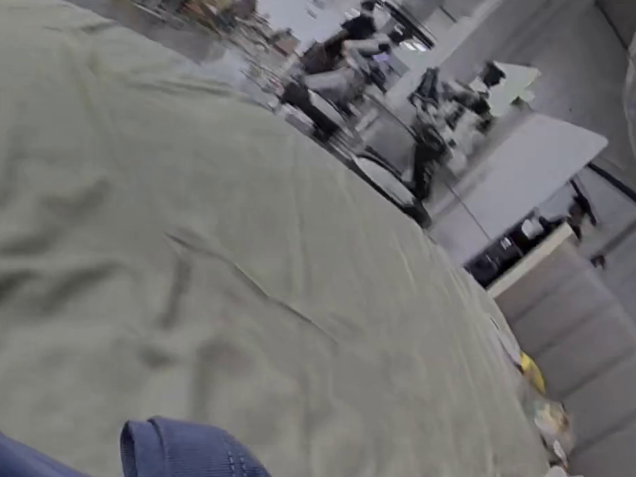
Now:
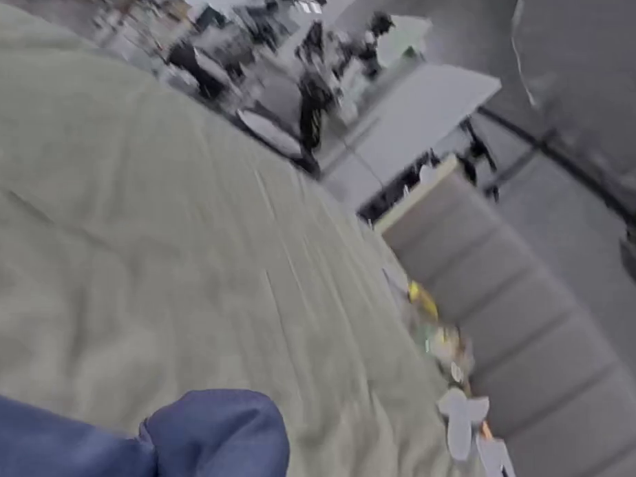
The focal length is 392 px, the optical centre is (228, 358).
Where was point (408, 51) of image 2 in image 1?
[516, 101]
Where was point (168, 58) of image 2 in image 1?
[283, 95]
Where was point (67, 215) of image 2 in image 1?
[277, 290]
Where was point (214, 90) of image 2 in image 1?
[327, 131]
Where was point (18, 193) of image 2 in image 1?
[235, 264]
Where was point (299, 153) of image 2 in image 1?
[410, 202]
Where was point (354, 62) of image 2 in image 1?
[467, 113]
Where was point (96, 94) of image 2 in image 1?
[262, 151]
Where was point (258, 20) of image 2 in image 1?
[370, 62]
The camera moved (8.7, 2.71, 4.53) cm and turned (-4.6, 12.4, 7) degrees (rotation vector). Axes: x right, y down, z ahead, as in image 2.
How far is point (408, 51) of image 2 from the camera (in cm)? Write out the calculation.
In image 1: (516, 101)
Lens distortion: too large to triangulate
Estimated depth ≈ 303.7 cm
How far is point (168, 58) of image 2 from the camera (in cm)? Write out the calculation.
In image 1: (283, 95)
Lens distortion: too large to triangulate
Estimated depth ≈ 297.6 cm
